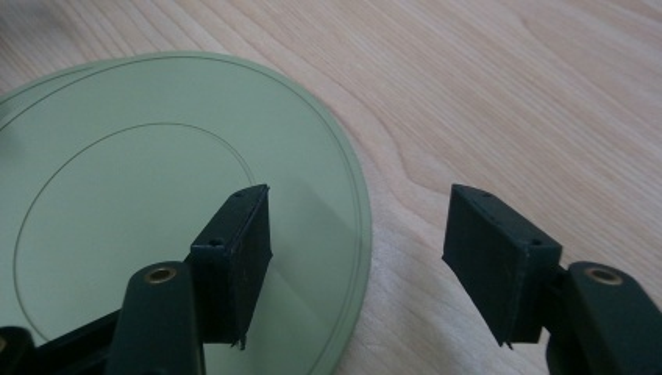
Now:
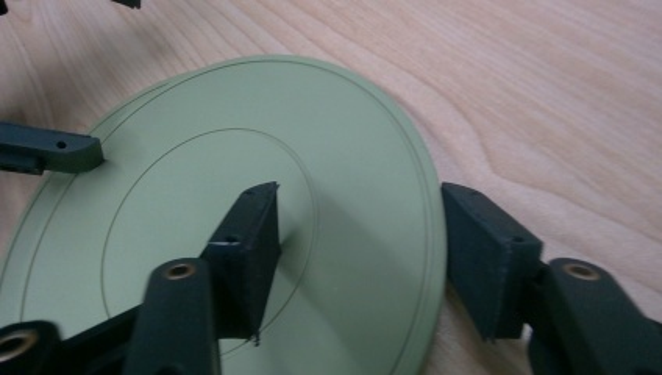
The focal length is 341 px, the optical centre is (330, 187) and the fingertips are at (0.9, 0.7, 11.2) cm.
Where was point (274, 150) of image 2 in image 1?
[215, 150]
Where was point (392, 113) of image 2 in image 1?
[326, 121]
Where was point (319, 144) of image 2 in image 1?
[260, 146]
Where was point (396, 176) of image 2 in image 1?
[331, 179]
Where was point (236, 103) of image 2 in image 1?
[174, 99]
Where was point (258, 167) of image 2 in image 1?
[201, 165]
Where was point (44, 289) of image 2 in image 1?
out of view
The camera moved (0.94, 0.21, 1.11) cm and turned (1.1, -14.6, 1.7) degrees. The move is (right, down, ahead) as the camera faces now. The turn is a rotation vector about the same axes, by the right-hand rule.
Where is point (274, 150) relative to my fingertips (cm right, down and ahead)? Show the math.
Match in image 1: (215, 150)
Lens distortion: small
Corrected for the turn = (215, 150) rotated by (-1.1, 14.6, -1.7) degrees = (305, 160)
Parallax in x = 305 - 274 = 31 px
Pixels from centre = 305 - 330 = -25 px
Depth = (focal length * move right - pixels from centre * move ahead) / parallax = (341 * 0.94 - (-25) * 1.11) / 31 = (320.54 - (-27.75)) / 31 = 348.29 / 31 = 11.2 cm
Right of the camera = (x - centre x) * depth / focal length = (274 - 330) * 11.2 / 341 = -1.8 cm
Down from the camera = (y - centre y) * depth / focal length = (150 - 187) * 11.2 / 341 = -1.2 cm
From the fingertips = (right, down, depth) - fingertips = (-1.8, -1.2, 11.2) - (0.9, 0.7, 11.2) = (-2.7, -1.9, 0.0) cm
Would closing now pinch that exact spot? maybe
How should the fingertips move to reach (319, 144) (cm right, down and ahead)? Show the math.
Match in image 1: (260, 146)
Lens distortion: small
Corrected for the turn = (260, 146) rotated by (-1.1, 14.6, -1.7) degrees = (347, 154)
Parallax in x = 347 - 319 = 28 px
Pixels from centre = 347 - 330 = 17 px
Depth = (focal length * move right - pixels from centre * move ahead) / parallax = (341 * 0.94 - 17 * 1.11) / 28 = (320.54 - 18.87) / 28 = 301.67 / 28 = 10.8 cm
Right of the camera = (x - centre x) * depth / focal length = (319 - 330) * 10.8 / 341 = -0.3 cm
Down from the camera = (y - centre y) * depth / focal length = (144 - 187) * 10.8 / 341 = -1.4 cm
From the fingertips = (right, down, depth) - fingertips = (-0.3, -1.4, 10.8) - (0.9, 0.7, 11.2) = (-1.2, -2.1, -0.4) cm
Would closing now pinch that exact spot? no
